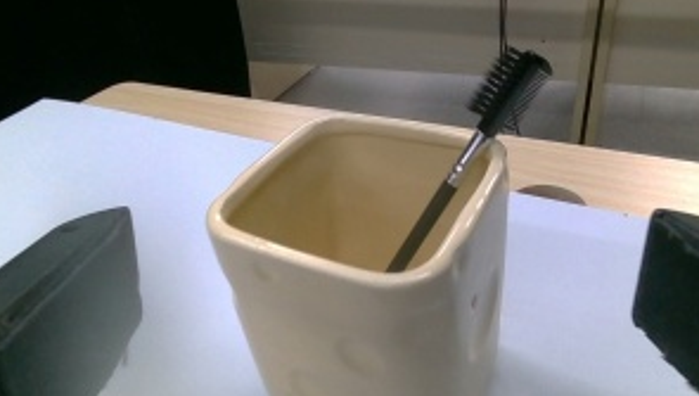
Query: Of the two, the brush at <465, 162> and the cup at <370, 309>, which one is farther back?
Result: The brush
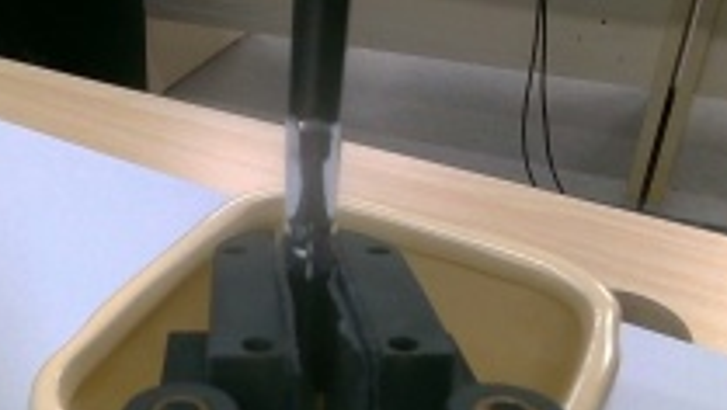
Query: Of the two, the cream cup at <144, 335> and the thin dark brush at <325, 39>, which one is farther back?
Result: The cream cup
